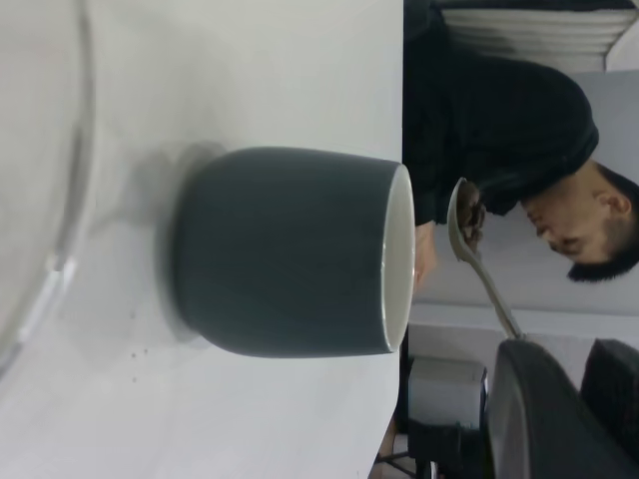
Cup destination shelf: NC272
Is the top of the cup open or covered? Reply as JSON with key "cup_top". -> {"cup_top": "open"}
The point at column 161, row 202 or the point at column 76, row 457: which one is farther away from the camera? -> Looks like the point at column 161, row 202.
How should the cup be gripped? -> Gently around its sides
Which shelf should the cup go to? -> The cup should go to shelf NC272.
How far away from the viewer does the grey cup @ column 290, row 249 sit? -> 22.8cm.
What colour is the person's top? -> The person's top is black.
